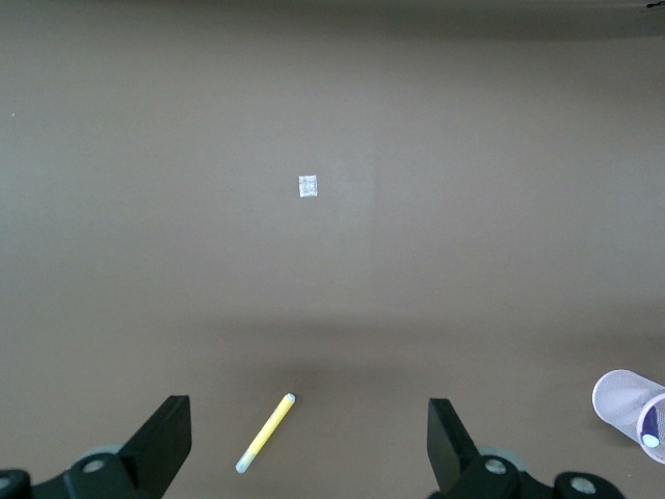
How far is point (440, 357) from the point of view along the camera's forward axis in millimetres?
571

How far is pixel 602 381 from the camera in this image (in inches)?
22.54

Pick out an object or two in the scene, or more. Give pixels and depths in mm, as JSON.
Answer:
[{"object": "small white scrap", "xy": [307, 185], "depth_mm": 560}, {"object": "yellow pen", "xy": [265, 431], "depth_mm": 566}]

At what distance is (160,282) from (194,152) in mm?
188

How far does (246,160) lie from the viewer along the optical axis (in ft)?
1.831

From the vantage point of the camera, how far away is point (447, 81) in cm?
55.6

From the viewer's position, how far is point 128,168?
557 millimetres

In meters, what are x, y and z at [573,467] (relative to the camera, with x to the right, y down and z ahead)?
(0.344, 0.310, 0.579)

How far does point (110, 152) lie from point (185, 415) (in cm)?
52.6

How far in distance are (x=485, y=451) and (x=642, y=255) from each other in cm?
35.9

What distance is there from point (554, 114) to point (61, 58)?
0.688 m

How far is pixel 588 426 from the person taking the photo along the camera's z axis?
57.7 cm

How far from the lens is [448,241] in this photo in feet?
1.852

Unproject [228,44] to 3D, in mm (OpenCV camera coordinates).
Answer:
(-149, -289, 552)

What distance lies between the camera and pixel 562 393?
22.61 inches
